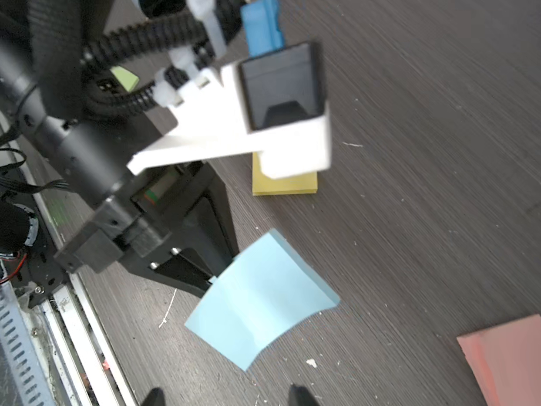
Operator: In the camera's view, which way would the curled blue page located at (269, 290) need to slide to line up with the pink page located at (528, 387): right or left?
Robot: right
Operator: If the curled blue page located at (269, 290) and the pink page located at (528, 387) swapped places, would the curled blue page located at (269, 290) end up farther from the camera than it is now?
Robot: yes
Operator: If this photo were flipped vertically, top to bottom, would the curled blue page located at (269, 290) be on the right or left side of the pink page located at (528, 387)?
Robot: left
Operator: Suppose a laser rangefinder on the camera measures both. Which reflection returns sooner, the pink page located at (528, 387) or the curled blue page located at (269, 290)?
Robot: the curled blue page
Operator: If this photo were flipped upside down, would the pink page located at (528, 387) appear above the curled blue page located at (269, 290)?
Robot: yes
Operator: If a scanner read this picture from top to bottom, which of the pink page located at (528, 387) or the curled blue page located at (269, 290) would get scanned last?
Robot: the pink page
